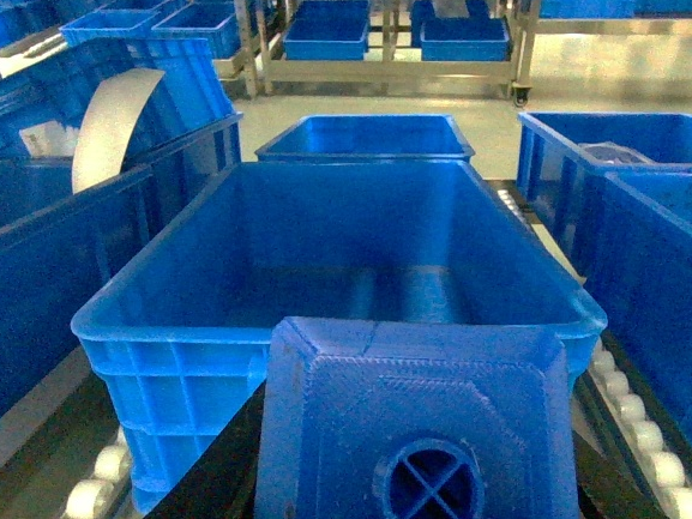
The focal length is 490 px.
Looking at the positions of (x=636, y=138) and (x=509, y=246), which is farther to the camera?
(x=636, y=138)

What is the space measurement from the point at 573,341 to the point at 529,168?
749 mm

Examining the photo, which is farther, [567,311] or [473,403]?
[567,311]

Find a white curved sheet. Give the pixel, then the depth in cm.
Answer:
(109, 124), 63.5 cm

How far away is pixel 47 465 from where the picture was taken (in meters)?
0.411

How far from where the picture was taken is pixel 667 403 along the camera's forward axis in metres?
0.434

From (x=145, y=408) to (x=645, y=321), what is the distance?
0.467m

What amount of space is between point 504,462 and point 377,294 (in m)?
0.591

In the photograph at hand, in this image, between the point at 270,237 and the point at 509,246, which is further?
the point at 270,237

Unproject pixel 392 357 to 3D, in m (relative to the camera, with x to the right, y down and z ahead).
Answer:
(0.006, 0.013, 0.061)

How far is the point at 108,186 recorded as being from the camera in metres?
0.574

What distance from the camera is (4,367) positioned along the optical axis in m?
0.437

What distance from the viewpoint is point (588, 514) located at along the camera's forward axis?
6.0 cm

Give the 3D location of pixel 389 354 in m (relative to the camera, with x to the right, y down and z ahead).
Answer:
(0.006, 0.012, 0.062)

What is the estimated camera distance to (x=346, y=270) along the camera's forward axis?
704 millimetres

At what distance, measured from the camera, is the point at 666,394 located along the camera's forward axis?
0.436 meters

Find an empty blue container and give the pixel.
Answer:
[181, 327]

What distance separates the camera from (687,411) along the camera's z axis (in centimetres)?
40.3

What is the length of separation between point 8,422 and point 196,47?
760 mm
